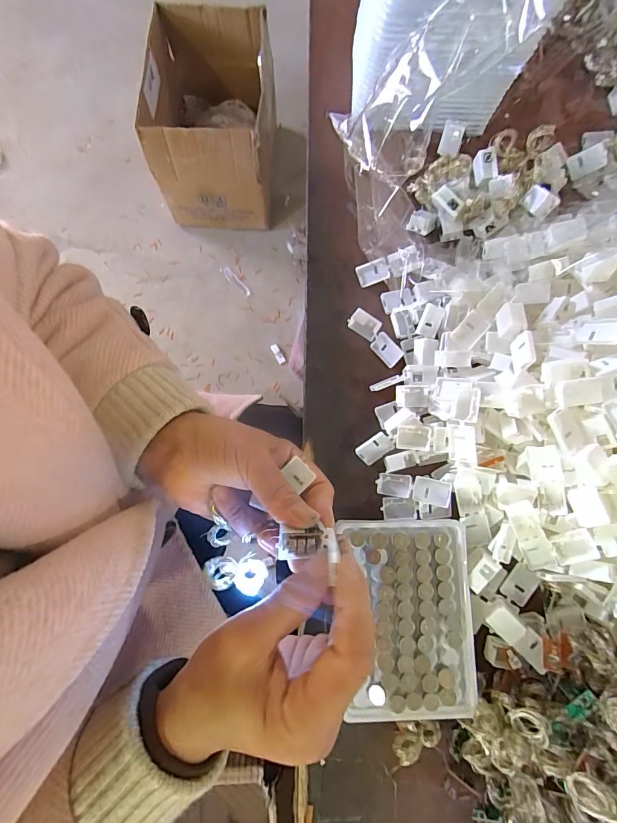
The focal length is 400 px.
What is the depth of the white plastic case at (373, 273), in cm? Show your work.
Edge pixels: (357, 278), (389, 267)
Physical span ≈ 3.0 cm
Apparent span = √((389 − 357)² + (278 − 267)²) = 34 px
Depth = focal length × physical span ÷ apparent span = 400 × 3.0 ÷ 34 = 35.3 cm
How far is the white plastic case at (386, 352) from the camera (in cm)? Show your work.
Edge pixels: (374, 337), (399, 362)
Physical span ≈ 2.9 cm
Apparent span = √((399 − 374)² + (362 − 337)²) = 35 px
Depth = focal length × physical span ÷ apparent span = 400 × 2.9 ÷ 35 = 33.1 cm
